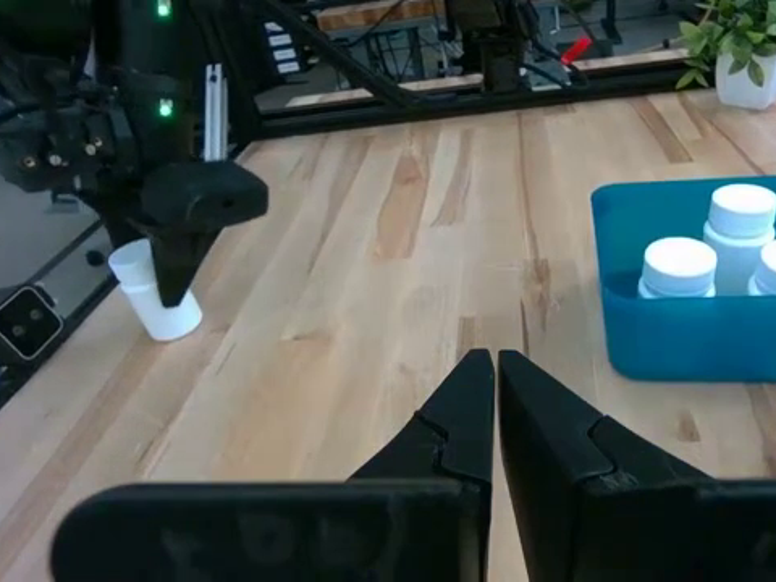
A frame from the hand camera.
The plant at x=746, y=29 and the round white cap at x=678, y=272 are 39.7 centimetres apart.
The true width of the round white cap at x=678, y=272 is 3.5 centimetres.
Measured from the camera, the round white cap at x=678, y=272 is 27.0 centimetres away.
